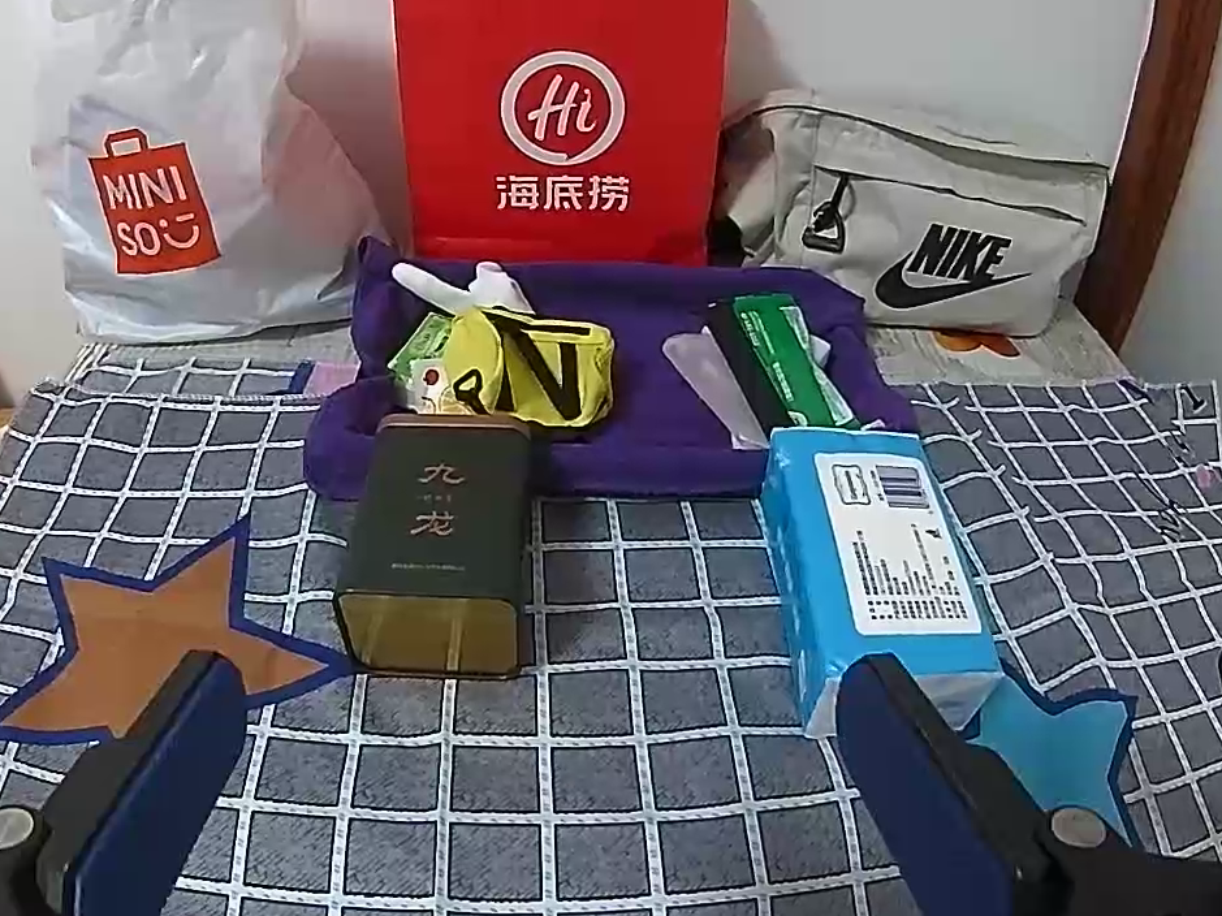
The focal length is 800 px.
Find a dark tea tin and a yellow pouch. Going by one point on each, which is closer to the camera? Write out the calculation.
Dark tea tin: pixel (434, 541), depth ~ 34.3 cm
Yellow pouch: pixel (540, 372), depth ~ 47.9 cm
Compare the depths: 34.3 < 47.9
Answer: dark tea tin
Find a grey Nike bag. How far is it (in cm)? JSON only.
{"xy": [920, 228], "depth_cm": 55.1}
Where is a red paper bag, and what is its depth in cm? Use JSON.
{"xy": [561, 98], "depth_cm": 51.4}
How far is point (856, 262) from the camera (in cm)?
57.3
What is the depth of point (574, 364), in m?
0.493
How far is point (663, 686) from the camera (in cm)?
36.1
